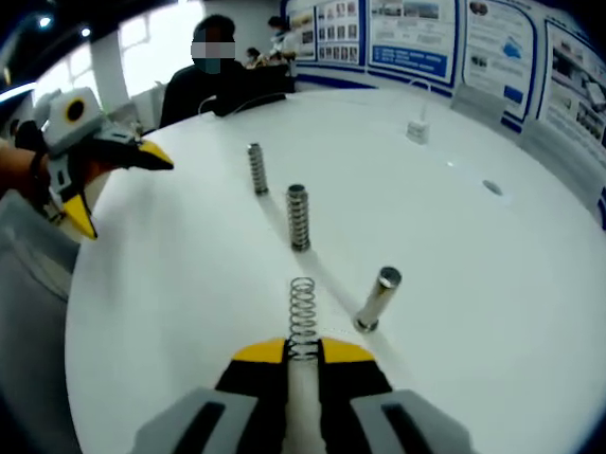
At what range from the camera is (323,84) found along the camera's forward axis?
309.1 cm

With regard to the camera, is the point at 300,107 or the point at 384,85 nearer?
the point at 300,107

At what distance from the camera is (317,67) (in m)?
2.98

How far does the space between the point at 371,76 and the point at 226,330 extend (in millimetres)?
2981

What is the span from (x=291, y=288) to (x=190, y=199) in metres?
0.17

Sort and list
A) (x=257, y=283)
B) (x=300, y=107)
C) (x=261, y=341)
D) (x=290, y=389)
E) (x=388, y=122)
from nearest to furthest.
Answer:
(x=290, y=389) < (x=261, y=341) < (x=257, y=283) < (x=388, y=122) < (x=300, y=107)

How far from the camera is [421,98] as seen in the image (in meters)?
0.77

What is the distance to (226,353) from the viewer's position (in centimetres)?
12.0

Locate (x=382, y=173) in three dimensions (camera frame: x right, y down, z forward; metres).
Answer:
(0.103, -0.070, 0.268)

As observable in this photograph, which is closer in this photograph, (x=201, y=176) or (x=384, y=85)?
(x=201, y=176)

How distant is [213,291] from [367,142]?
319 mm

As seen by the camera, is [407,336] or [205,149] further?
[205,149]

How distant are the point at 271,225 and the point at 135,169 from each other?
0.35 m

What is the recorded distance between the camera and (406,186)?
0.25 m

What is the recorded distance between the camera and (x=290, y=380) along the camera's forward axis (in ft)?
0.36

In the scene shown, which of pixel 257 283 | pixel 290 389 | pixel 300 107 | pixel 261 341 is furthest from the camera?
pixel 300 107

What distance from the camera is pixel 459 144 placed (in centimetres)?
37.7

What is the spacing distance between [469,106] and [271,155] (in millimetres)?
1827

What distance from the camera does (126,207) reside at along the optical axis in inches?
9.61

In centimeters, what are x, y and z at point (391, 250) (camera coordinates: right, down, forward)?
(7.5, 1.9, 17.8)

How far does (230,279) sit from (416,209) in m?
0.20

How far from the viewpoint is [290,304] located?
0.14m

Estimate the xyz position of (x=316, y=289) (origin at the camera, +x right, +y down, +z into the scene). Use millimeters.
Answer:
(9, 45, 155)
